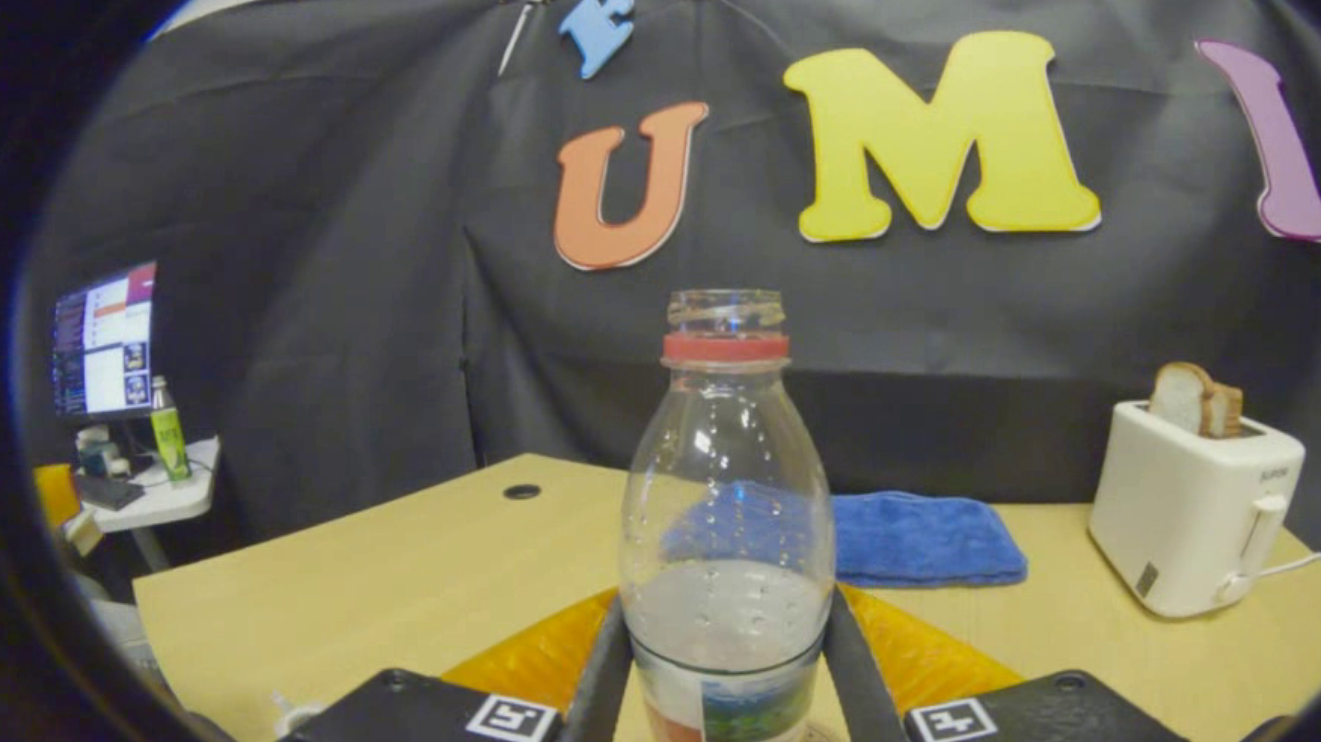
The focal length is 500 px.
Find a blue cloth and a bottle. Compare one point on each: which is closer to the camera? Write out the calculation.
Blue cloth: at (916, 539), depth ≈ 42.0 cm
Bottle: at (727, 554), depth ≈ 10.8 cm
Depths: 10.8 < 42.0
Closer to the camera: bottle
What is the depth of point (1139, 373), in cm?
40.8
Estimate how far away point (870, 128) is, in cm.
50.2
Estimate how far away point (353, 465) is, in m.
0.84
